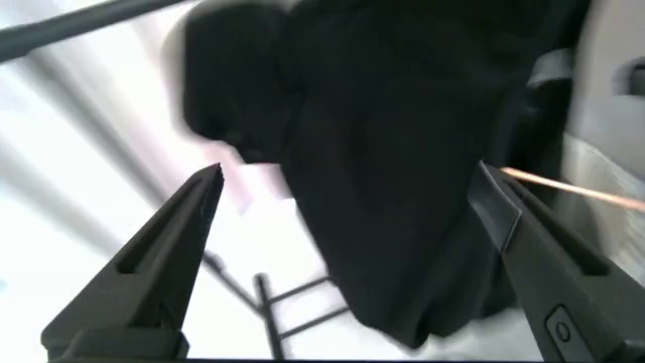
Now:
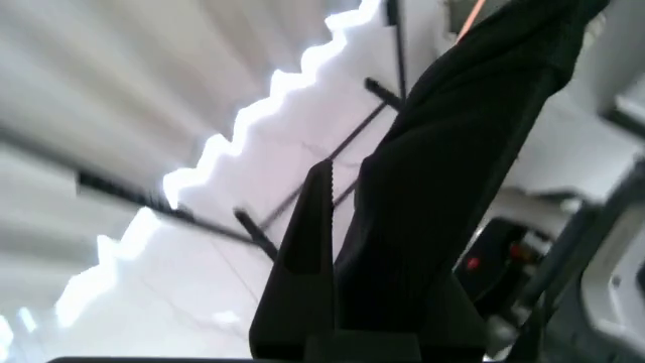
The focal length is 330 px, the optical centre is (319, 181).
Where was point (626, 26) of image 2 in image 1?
out of view
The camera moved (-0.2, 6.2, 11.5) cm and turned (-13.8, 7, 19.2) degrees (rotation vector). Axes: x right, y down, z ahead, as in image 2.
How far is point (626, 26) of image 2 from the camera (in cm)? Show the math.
In image 1: out of view, so can't triangulate
Depth by eye ≈ 114.3 cm
